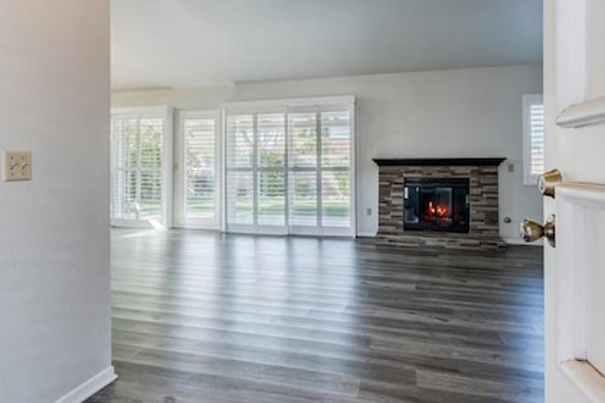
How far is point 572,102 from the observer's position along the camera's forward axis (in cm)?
66

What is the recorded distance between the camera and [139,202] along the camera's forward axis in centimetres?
740

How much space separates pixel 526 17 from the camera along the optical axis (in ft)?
15.3

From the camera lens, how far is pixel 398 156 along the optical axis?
6.38 metres

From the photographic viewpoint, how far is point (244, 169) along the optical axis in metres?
6.83

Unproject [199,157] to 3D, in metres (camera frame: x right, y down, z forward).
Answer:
(-1.80, -0.78, 7.24)

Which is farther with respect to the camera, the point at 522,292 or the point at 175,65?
the point at 175,65

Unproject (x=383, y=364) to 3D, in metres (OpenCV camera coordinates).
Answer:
(0.44, 0.87, 2.40)

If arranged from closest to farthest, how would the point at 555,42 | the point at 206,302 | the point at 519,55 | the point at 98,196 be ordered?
the point at 555,42, the point at 98,196, the point at 206,302, the point at 519,55

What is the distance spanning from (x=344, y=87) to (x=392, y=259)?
2.90 metres

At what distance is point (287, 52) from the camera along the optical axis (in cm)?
575

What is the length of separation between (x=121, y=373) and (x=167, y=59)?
16.4 feet

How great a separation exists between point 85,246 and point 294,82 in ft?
17.1

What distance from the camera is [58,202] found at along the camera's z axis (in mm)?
1817

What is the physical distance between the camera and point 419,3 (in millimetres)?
4519

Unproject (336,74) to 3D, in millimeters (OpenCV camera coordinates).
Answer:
(519, -1985, 6372)

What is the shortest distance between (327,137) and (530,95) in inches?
114

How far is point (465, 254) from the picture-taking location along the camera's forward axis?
5.43 meters

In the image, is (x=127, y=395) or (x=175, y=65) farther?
(x=175, y=65)

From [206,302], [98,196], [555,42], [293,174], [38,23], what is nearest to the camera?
[555,42]

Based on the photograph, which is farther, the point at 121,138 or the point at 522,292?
the point at 121,138

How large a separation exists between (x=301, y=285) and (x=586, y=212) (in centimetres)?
341

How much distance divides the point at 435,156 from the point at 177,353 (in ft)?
15.9
